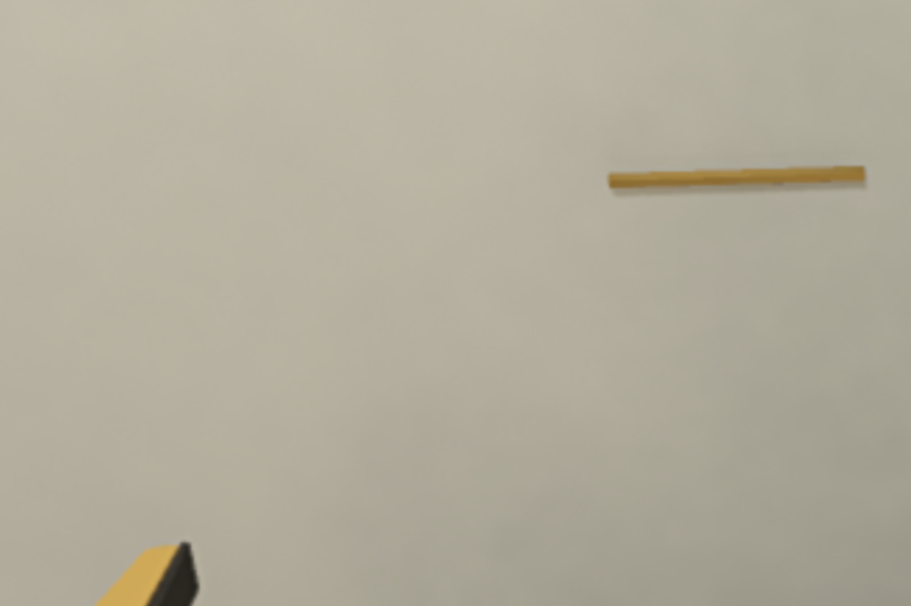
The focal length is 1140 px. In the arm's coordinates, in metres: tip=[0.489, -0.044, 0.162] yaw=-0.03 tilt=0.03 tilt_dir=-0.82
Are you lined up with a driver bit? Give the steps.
Driver bit: pixel (737, 178)
Going straight down, the gripper lands at: (673, 102)
Offset right in the image ≈ 0.013 m
Offset up in the image ≈ -0.016 m
Image right, in the arm's axes = (cos(yaw), sin(yaw)) = (cos(-0.03), sin(-0.03)) = (1.000, -0.030)
Image up, in the arm's axes = (-sin(yaw), cos(yaw)) = (0.030, 1.000)
Move = offset right × image right + offset up × image up = 0.013 × (1.000, -0.030) + (-0.016) × (0.030, 1.000) = (0.013, -0.016) m
New position = tip + move = (0.489, -0.044) + (0.013, -0.016) = (0.502, -0.060) m
Length of the move = √(0.013² + (-0.016)²) = 0.021 m
Lined up (within 0.02 m)? 0.021 ≥ 0.02, so no
